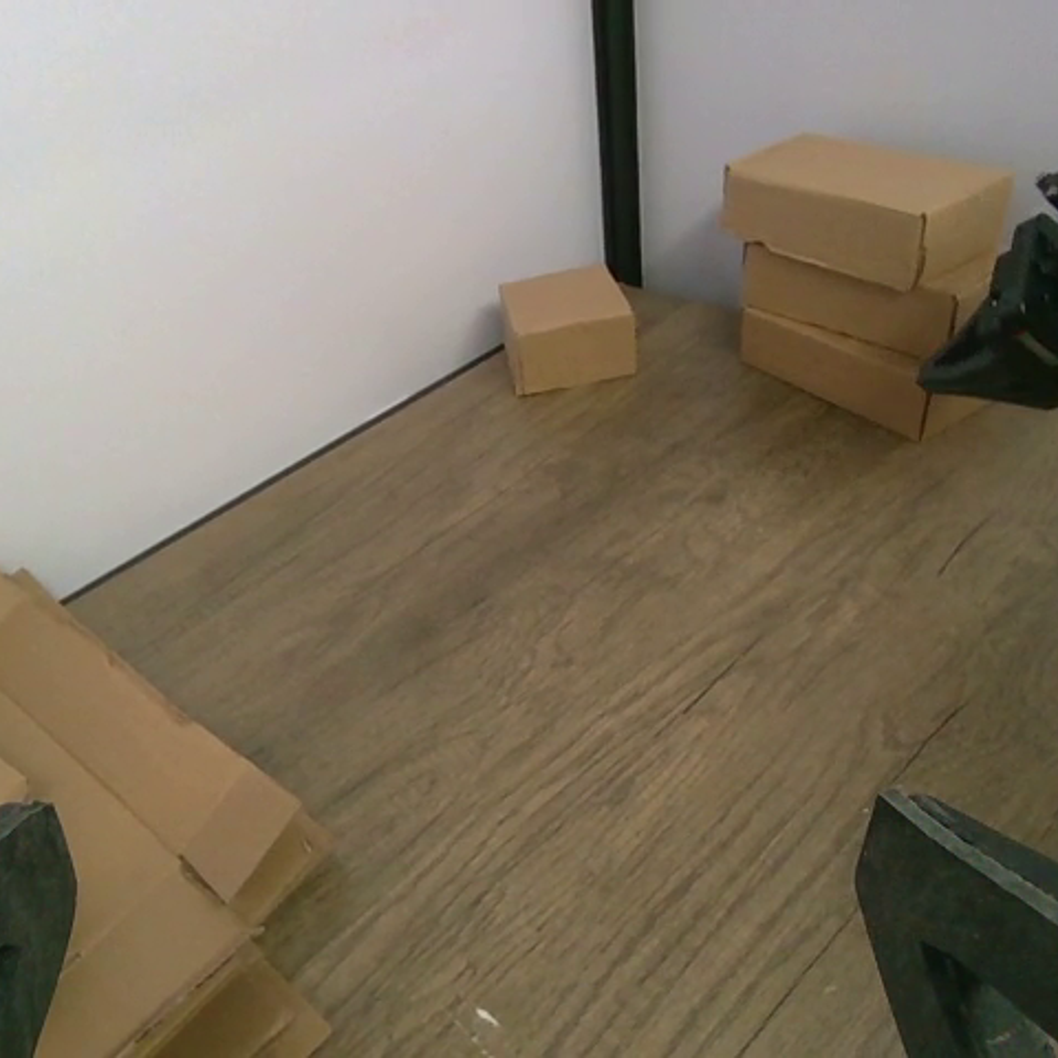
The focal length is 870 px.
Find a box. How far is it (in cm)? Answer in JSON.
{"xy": [880, 214], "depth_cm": 58.1}
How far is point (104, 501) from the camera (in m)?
0.669
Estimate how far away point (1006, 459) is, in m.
0.597
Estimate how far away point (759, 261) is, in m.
0.700
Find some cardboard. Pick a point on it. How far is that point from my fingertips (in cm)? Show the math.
Where the fingertips would meet: at (466, 851), depth ≈ 9.5 cm
Cardboard: at (871, 380), depth ≈ 63.8 cm
Forward = object depth − fingertip depth = 63.8 − 9.5 = 54.3 cm
Right of the fingertips ≈ 30.5 cm
Down from the fingertips ≈ -15.1 cm
Straight-line distance = √(forward² + right² + down²) = √(54.3² + 30.5² + (-15.1)²) = 64.1 cm
